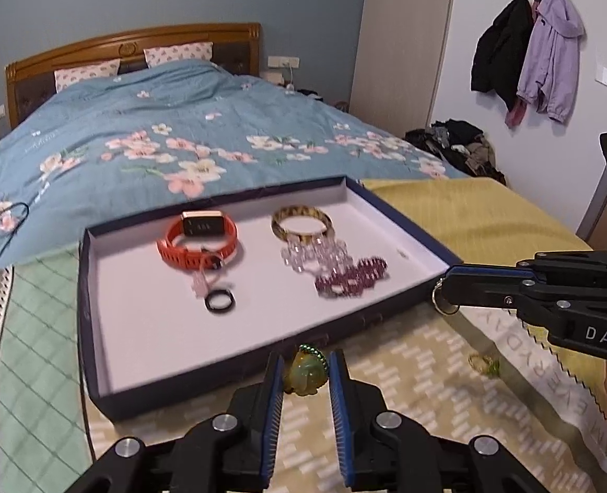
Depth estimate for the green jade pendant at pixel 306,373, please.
11.5 cm
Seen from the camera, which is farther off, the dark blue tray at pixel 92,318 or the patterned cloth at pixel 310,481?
the dark blue tray
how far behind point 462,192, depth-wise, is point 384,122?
182.0 cm
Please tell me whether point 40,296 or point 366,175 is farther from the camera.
point 366,175
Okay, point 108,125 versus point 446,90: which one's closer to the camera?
point 108,125
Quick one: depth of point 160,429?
14.9 cm
